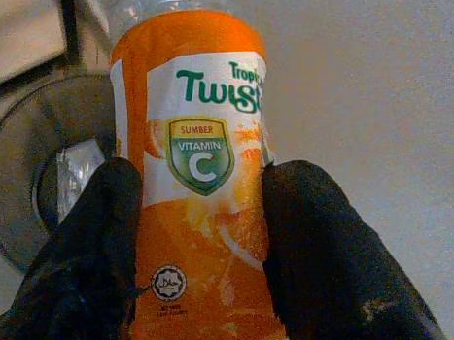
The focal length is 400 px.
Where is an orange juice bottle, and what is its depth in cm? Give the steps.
Location: (188, 72)
Endpoints: (117, 151), (265, 142)
Size in the image = √((265 − 117)² + (151 − 142)²) = 148 px
Physical size ≈ 4.2 cm
Distance from the camera = focal length × physical size / size in the image = 400 × 4.2 / 148 = 11.4 cm
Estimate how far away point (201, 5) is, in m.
0.125
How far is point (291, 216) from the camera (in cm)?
8.2
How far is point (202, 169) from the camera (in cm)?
9.9
